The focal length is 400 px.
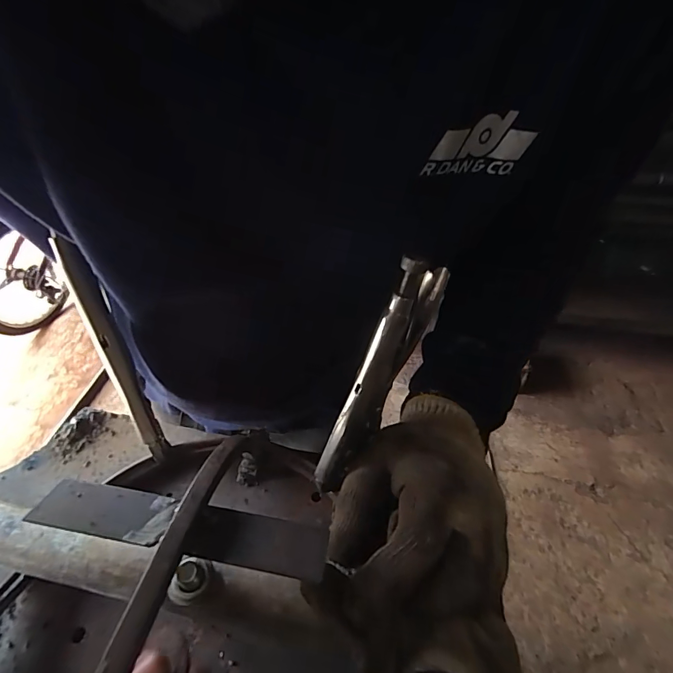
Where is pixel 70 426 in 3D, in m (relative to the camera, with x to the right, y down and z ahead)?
(-0.215, 0.072, 0.320)

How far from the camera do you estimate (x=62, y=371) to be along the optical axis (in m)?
1.442

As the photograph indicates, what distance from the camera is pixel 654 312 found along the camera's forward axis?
1.655 meters

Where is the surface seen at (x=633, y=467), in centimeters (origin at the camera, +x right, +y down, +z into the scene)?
(93.5, 41.4, 125.4)

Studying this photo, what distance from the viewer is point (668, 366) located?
1.613 metres

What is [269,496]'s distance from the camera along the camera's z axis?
0.974 feet

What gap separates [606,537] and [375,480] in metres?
1.204

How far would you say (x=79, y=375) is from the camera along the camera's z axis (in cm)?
142.5

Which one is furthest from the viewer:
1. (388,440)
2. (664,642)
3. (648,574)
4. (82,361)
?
(82,361)

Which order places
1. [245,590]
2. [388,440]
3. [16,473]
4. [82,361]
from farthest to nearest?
[82,361], [16,473], [388,440], [245,590]

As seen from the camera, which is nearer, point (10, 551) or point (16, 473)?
point (10, 551)

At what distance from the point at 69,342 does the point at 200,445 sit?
5.119ft

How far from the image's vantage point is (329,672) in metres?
0.226

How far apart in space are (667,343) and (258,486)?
1.932 metres

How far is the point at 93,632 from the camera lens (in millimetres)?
237

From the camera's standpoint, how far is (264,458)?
0.309 metres

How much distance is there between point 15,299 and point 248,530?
71.41 inches

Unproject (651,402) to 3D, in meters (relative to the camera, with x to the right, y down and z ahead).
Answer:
(1.168, 0.243, 1.475)

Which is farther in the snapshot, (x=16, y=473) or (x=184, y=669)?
(x=16, y=473)

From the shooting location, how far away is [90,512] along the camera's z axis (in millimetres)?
192

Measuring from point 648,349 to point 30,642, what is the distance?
2066 mm

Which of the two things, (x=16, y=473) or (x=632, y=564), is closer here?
(x=16, y=473)

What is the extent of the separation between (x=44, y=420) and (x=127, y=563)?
135.4 cm
